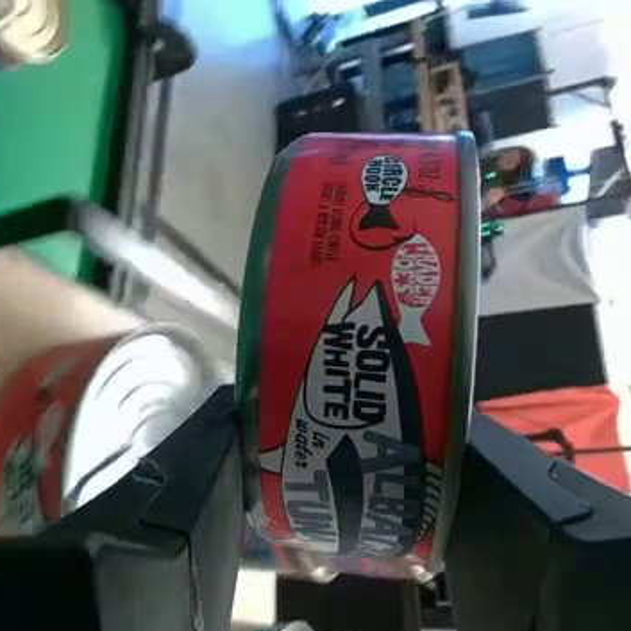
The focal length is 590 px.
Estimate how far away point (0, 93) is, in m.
0.360
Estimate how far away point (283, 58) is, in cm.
356.1
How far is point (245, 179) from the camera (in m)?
2.784
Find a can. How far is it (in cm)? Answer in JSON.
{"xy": [363, 261], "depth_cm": 8.3}
